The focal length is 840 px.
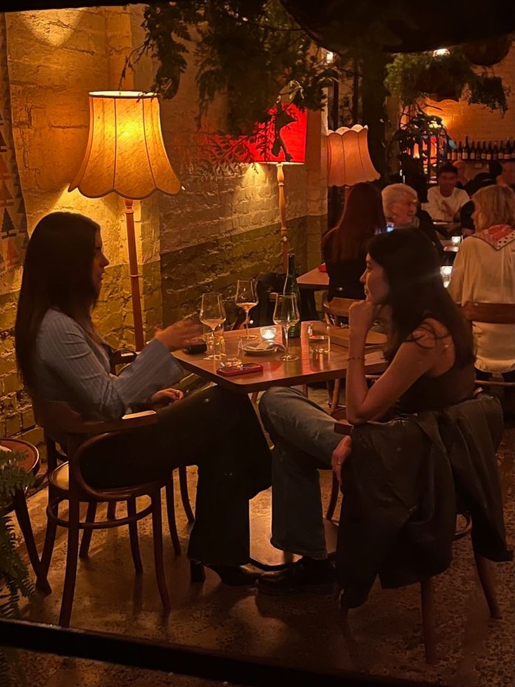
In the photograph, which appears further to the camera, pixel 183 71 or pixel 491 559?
pixel 491 559

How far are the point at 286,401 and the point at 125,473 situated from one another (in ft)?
1.51

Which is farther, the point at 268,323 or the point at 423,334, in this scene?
the point at 268,323

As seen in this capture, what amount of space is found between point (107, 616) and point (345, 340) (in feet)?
3.42

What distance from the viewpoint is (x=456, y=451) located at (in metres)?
1.90

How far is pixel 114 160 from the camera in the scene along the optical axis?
2.83m

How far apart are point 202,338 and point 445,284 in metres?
0.97

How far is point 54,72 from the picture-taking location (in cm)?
301

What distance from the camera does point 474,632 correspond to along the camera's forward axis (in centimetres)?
210

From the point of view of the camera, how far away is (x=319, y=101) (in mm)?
1337

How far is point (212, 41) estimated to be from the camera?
117 cm

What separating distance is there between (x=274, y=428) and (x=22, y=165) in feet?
4.45

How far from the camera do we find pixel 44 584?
2320 millimetres

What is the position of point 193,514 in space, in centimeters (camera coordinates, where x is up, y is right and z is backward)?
(-58, -21, -282)

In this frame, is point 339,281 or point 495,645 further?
point 339,281

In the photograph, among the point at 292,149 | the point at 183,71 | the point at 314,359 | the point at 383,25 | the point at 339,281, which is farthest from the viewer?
the point at 339,281

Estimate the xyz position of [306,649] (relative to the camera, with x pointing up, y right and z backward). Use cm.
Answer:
(-76, 12, -208)

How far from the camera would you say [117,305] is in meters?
3.28

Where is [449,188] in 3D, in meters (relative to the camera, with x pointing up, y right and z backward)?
(0.27, 0.34, -1.48)

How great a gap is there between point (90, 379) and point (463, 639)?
44.0 inches

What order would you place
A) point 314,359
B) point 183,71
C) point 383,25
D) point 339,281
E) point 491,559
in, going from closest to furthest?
1. point 383,25
2. point 183,71
3. point 491,559
4. point 314,359
5. point 339,281

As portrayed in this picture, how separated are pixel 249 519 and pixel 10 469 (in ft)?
3.46

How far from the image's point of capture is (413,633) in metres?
2.12
